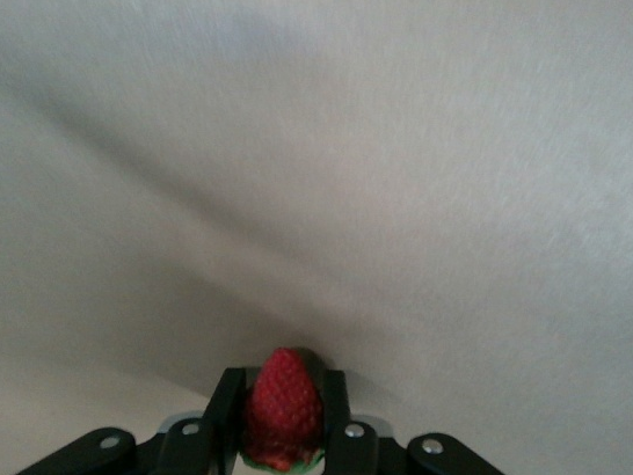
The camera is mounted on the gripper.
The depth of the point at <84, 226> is 14.6 centimeters.
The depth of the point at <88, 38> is 13.1 centimeters.
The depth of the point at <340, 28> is 12.8 centimeters.
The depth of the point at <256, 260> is 14.7 centimeters.
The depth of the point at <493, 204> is 13.8 centimeters.
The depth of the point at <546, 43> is 12.6 centimeters.
